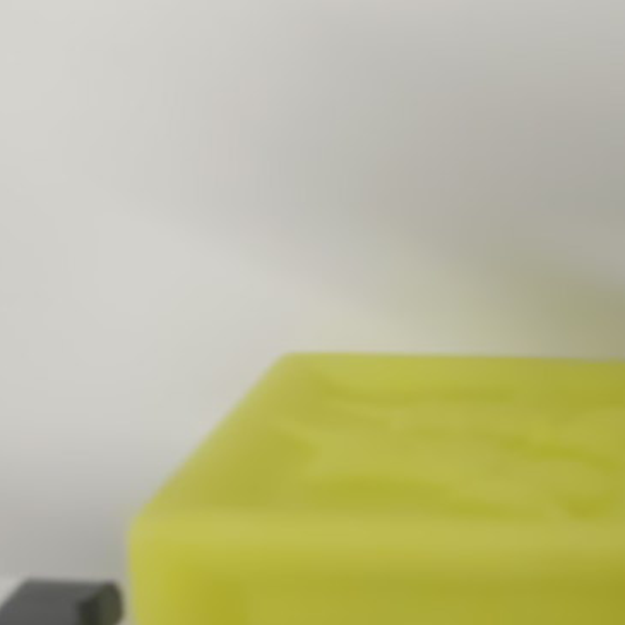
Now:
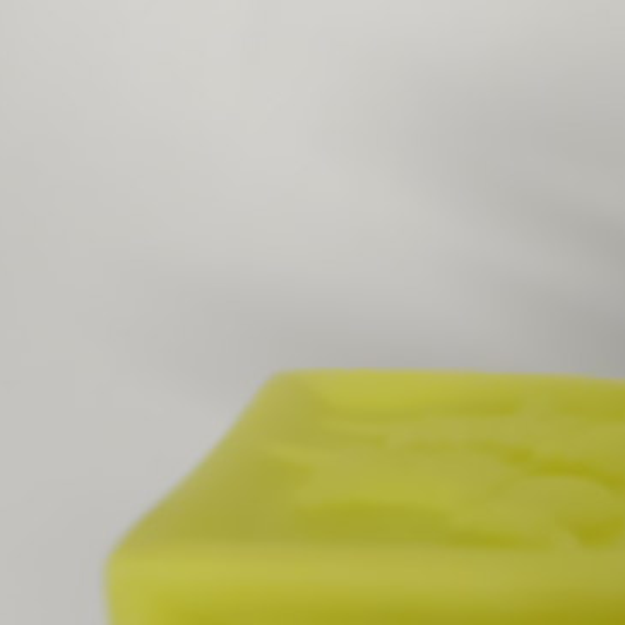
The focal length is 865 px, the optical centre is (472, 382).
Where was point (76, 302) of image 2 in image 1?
out of view
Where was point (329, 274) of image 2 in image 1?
[141, 471]
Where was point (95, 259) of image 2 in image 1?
out of view
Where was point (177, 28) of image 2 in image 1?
out of view
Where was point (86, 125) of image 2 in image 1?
out of view
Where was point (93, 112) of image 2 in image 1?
out of view
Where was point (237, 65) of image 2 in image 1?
out of view
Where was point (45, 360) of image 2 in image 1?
out of view
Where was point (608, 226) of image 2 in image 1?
out of view
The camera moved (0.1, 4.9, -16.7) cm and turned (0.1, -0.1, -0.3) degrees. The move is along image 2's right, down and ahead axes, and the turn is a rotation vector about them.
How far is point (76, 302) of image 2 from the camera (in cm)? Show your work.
Match in image 1: out of view, so can't triangulate
Estimated depth ≈ 29.4 cm
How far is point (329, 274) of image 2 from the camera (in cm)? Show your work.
Match in image 1: (141, 471)
Lens distortion: small
Without the rotation = (141, 471) rotated by (-0.1, 0.1, 0.3) degrees = (142, 471)
Parallax in y = 471 - 274 = 197 px
Pixels from centre = 471 - 382 = 89 px
Depth = (focal length * move down - pixels from centre * move ahead) / parallax = (865 * 4.9 - 89 * (-16.7)) / 197 = (4238.5 - (-1486.3)) / 197 = 5724.8 / 197 = 29.1 cm
